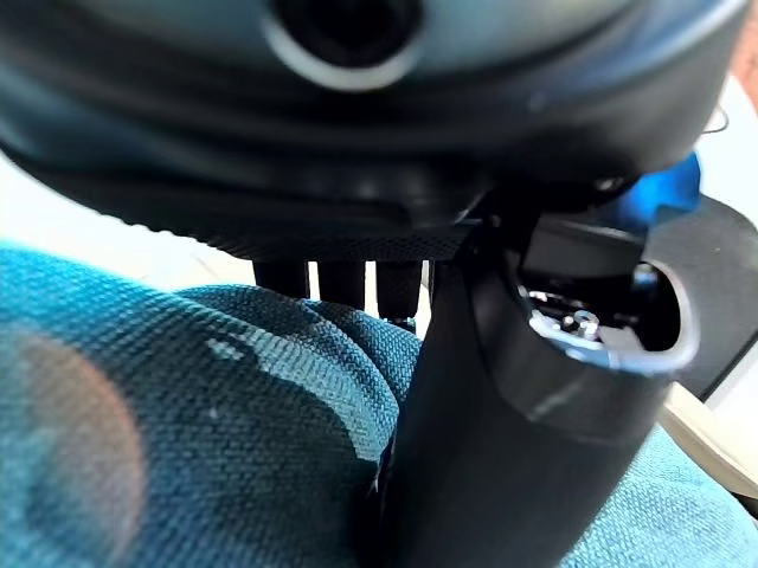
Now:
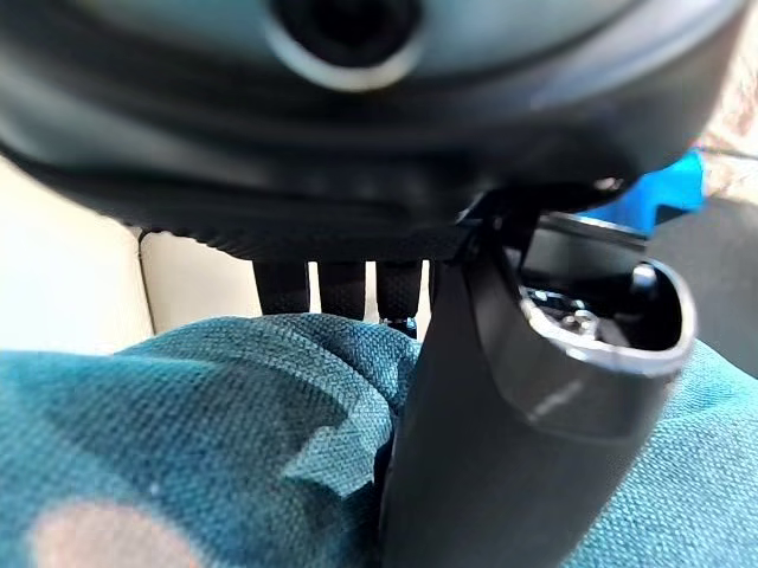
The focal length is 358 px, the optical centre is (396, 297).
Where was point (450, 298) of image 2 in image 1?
on the gripper
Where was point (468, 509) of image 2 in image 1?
on the gripper
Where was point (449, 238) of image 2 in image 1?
on the gripper
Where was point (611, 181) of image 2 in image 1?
on the gripper
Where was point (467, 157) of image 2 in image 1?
on the gripper
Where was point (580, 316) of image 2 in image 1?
on the gripper
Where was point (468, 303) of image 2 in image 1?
on the gripper
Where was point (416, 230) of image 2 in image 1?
on the gripper
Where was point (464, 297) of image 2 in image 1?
on the gripper
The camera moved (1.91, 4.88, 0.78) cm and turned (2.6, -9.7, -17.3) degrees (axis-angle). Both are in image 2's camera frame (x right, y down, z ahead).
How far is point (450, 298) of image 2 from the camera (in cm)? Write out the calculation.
Match in image 1: it moves with the camera, so can't triangulate
Depth ≈ 6.5 cm
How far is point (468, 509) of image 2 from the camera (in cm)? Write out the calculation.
Match in image 1: it moves with the camera, so can't triangulate
Depth ≈ 6.4 cm
